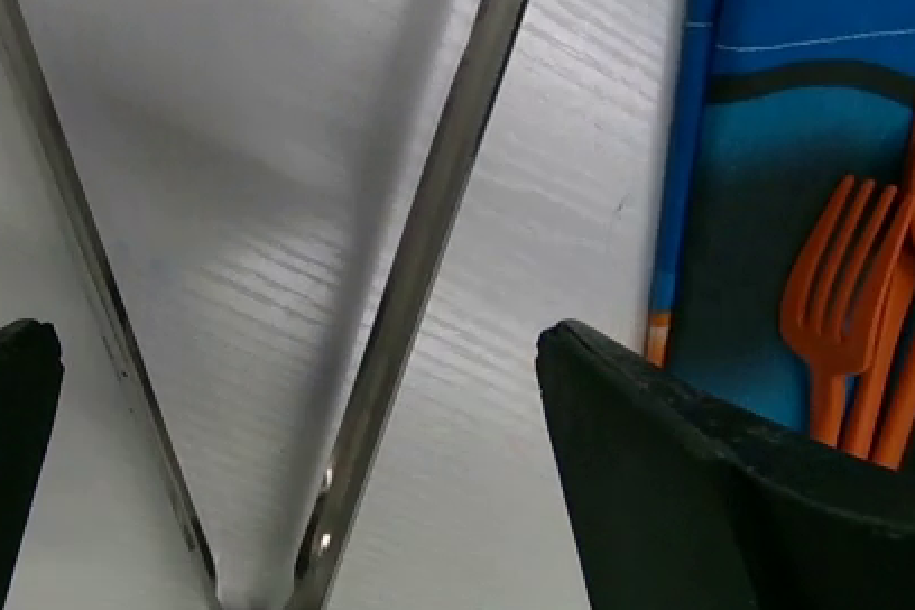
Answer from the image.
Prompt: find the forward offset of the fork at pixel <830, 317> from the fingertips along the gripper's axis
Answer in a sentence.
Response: The approach-axis offset between the TCP and the fork at pixel <830, 317> is 0.037 m.

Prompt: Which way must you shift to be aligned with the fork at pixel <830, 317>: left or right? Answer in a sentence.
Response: With respect to the fingers, the fork at pixel <830, 317> is located on the right.

